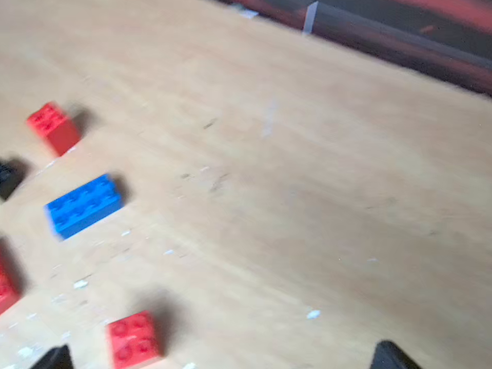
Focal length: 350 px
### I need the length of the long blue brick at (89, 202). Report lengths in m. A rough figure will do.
0.06 m

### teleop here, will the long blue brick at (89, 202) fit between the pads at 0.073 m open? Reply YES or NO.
YES

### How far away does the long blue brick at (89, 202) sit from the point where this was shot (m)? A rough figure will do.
0.32 m

